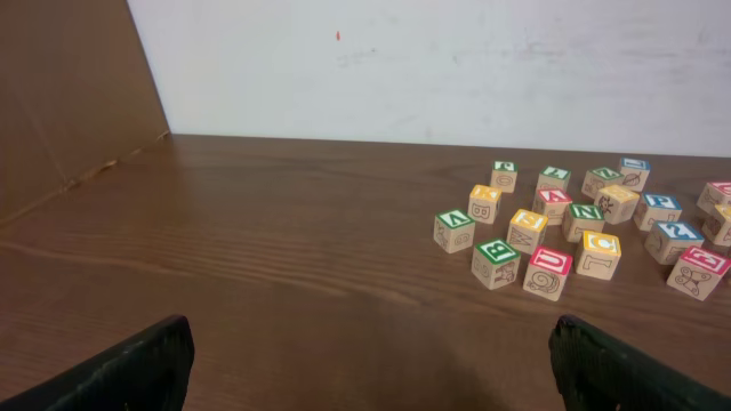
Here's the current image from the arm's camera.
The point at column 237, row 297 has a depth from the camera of 33.7 cm.
